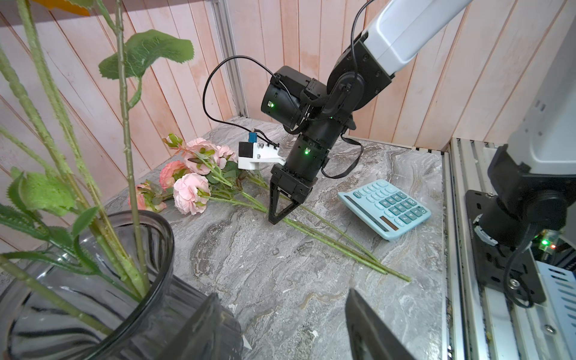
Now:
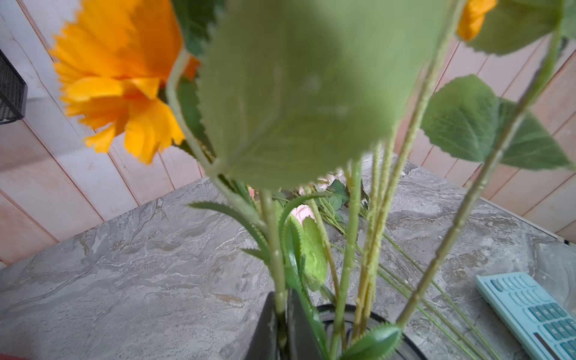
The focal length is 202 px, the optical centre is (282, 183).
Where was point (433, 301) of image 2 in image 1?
[315, 226]
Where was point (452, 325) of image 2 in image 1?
[329, 237]
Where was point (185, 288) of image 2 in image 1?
hidden
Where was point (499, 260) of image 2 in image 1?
[366, 178]
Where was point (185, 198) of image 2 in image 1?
hidden
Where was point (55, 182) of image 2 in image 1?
out of view
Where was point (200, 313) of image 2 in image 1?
hidden
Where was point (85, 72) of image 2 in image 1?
out of view
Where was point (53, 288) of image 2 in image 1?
out of view
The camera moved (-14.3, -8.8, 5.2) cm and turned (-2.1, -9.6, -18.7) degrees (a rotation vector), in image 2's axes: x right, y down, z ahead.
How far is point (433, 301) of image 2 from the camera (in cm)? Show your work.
Match in image 1: (315, 226)
Lens distortion: small, but non-square pixels can throw off triangulation
Depth: about 32.6 cm
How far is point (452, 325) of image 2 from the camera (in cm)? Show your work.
Match in image 1: (329, 237)
Lens distortion: small, but non-square pixels can throw off triangulation
Depth: about 30.4 cm
